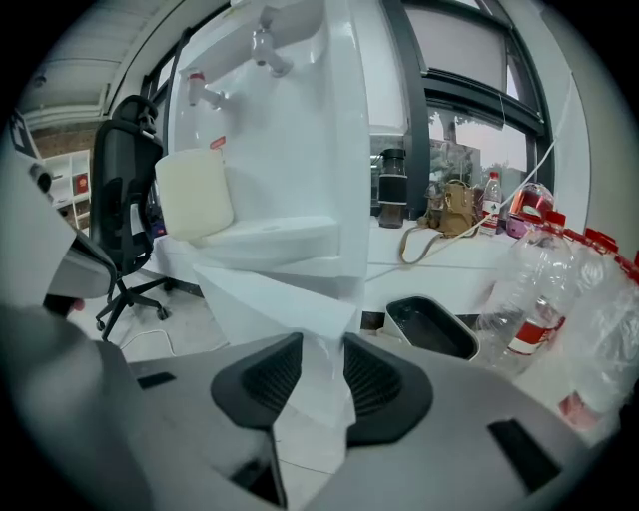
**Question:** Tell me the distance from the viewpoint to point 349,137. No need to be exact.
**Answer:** approx. 11 centimeters

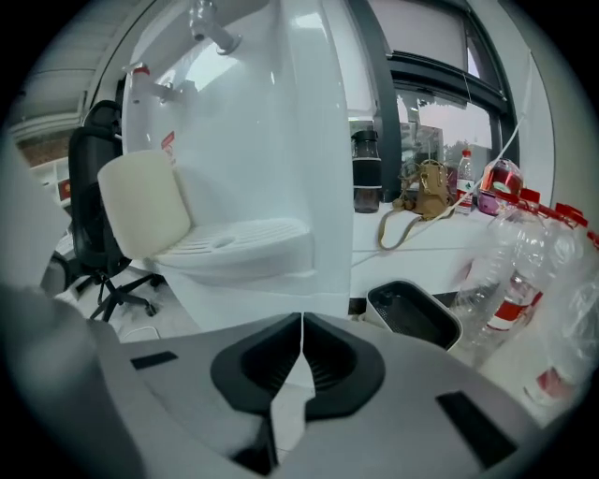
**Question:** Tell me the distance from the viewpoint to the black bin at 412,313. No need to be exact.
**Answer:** approx. 33 centimeters

